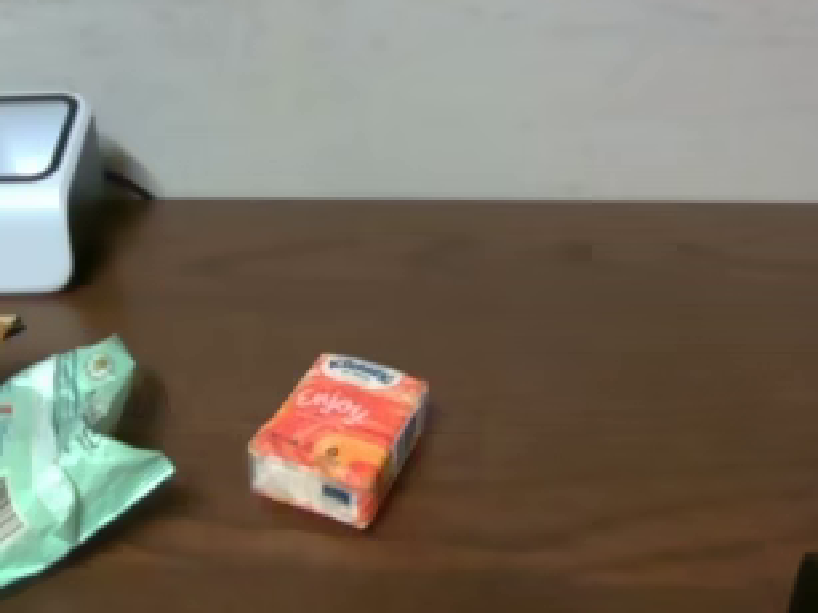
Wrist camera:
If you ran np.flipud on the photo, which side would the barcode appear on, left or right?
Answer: Left.
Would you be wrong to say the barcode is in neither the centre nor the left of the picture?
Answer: Yes.
